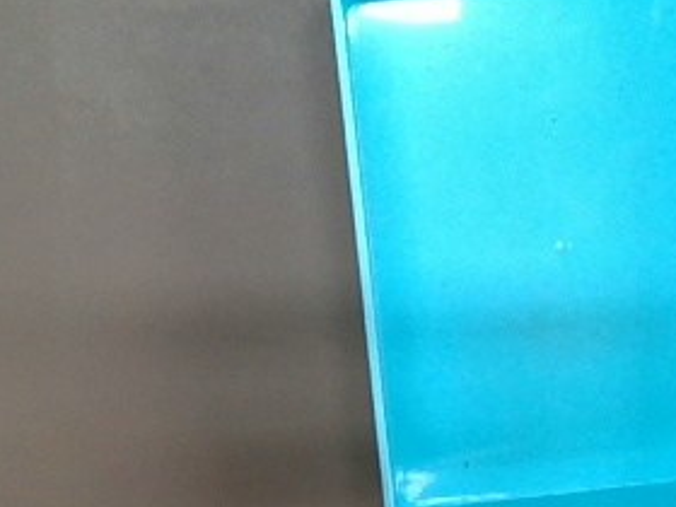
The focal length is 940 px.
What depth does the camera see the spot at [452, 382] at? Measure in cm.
about 54.9cm
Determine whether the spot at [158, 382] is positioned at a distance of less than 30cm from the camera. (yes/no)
no
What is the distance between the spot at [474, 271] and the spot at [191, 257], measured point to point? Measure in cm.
about 16.1cm
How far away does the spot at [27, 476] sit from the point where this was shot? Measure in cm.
about 54.6cm
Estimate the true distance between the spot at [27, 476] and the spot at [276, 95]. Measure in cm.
about 26.9cm
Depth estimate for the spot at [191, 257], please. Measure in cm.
about 53.5cm
